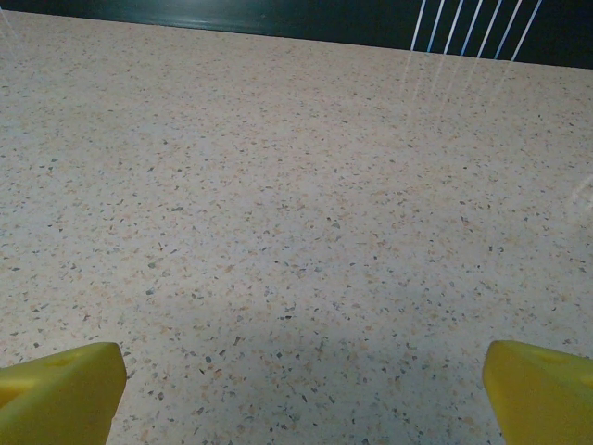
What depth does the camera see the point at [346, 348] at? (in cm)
17.5 cm
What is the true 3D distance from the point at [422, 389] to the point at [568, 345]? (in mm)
82 mm
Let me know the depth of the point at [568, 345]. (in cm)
17.9 cm
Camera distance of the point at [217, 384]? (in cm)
16.2 cm
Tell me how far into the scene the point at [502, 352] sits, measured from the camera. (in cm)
8.6 cm
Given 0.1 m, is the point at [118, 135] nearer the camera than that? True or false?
false
